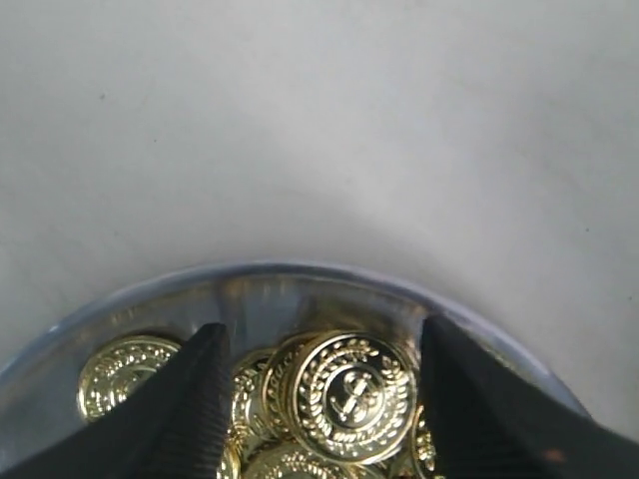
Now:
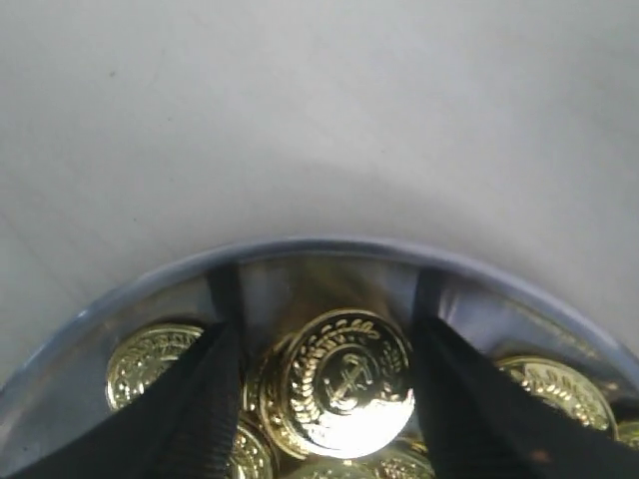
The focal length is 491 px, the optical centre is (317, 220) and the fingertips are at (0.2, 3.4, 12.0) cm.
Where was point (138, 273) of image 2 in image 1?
[118, 286]
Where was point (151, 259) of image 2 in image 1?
[130, 273]
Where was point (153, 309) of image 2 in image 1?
[129, 319]
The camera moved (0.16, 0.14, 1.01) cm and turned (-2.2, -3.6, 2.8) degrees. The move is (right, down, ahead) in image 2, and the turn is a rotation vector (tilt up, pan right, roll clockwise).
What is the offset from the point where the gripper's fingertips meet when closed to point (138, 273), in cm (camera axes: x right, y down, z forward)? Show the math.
In image 1: (118, 286)
Lens distortion: small
Corrected for the turn = (118, 286) rotated by (2.2, 3.6, -2.8) degrees = (157, 274)
Parallax in x = 157 − 138 = 19 px
Pixels from centre = 157 − 317 = -160 px
Depth = (focal length × move right − pixels from centre × move ahead) / parallax = (491 × 0.16 − (-160) × 1.01) / 19 = (78.56 − (-161.6)) / 19 = 240.16 / 19 = 12.6 cm
Right of the camera = (x − centre x) × depth / focal length = (138 − 317) × 12.6 / 491 = -4.6 cm
Down from the camera = (y − centre y) × depth / focal length = (273 − 220) × 12.6 / 491 = 1.4 cm
Offset = (right, down, depth) − fingertips = (-4.6, 1.4, 12.6) − (0.2, 3.4, 12.0) = (-4.8, -2.0, 0.6) cm
Would closing now pinch that exact spot? maybe
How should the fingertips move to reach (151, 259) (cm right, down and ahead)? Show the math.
In image 1: (130, 273)
Lens distortion: small, but the shift is too small to rely on once the turn is undone
Estimated depth ≈ 12.9 cm
Right of the camera = (x − centre x) × depth / focal length = (151 − 317) × 12.9 / 491 = -4.4 cm
Down from the camera = (y − centre y) × depth / focal length = (259 − 220) × 12.9 / 491 = 1.0 cm
Offset = (right, down, depth) − fingertips = (-4.4, 1.0, 12.9) − (0.2, 3.4, 12.0) = (-4.6, -2.4, 0.9) cm
Would closing now pinch that exact spot? no
